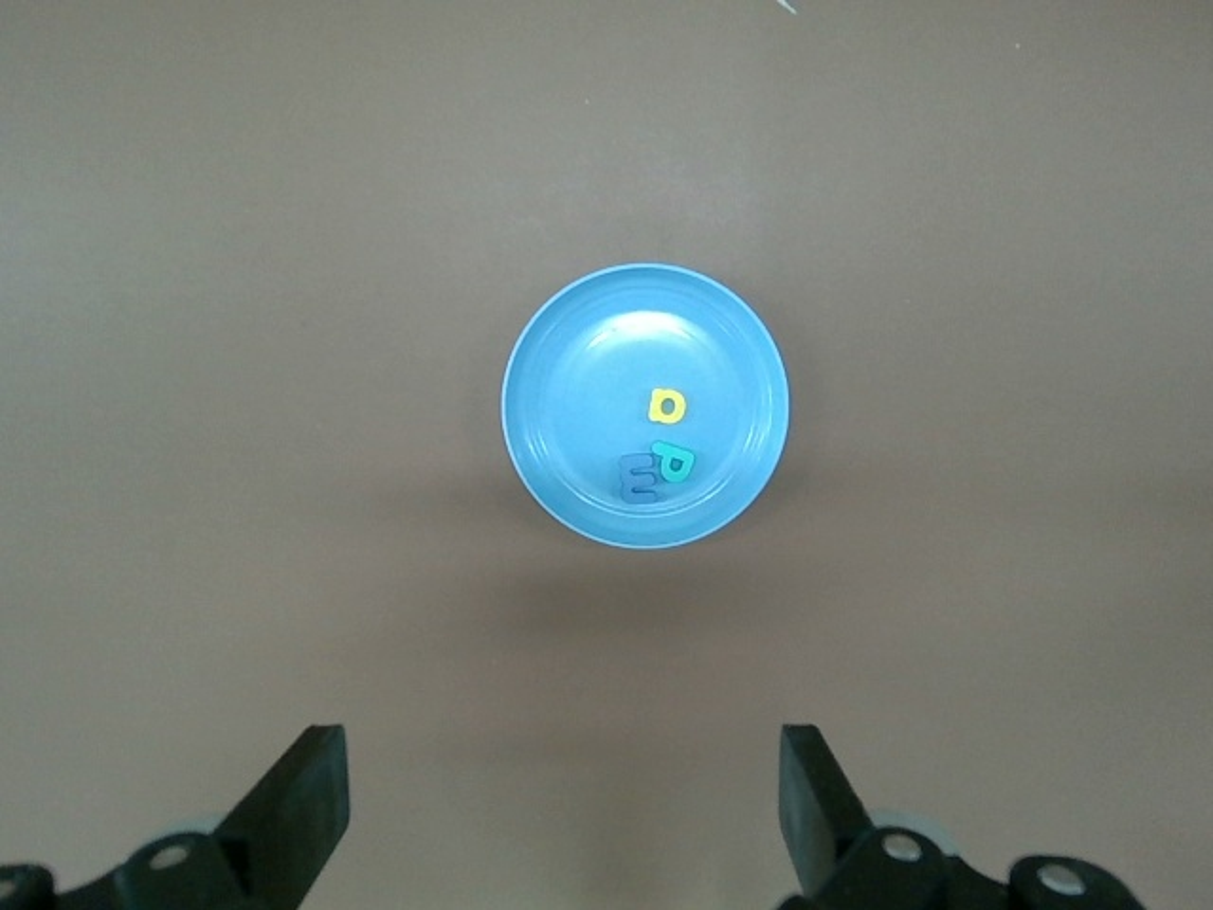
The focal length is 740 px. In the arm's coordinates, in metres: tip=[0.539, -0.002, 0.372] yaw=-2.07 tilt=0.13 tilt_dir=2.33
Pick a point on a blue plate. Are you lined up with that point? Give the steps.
Blue plate: at (586, 368)
Where the gripper would land: (619, 439)
Offset right in the picture ≈ -0.022 m
Offset up in the picture ≈ 0.051 m
Picture right, in the arm's axes = (cos(yaw), sin(yaw)) = (cos(-2.07), sin(-2.07)) = (-0.479, -0.878)
Picture up, in the arm's axes = (-sin(yaw), cos(yaw)) = (0.878, -0.479)
Move = offset right · picture right + offset up · picture up = -0.022 · (-0.479, -0.878) + 0.051 · (0.878, -0.479) = (0.055, -0.005) m
Target = tip + move = (0.539, -0.002) + (0.055, -0.005) = (0.594, -0.007) m
Distance to move = √(0.055² + (-0.005)²) = 0.055 m
Lined up (within 0.02 m)? 0.055 ≥ 0.02, so no
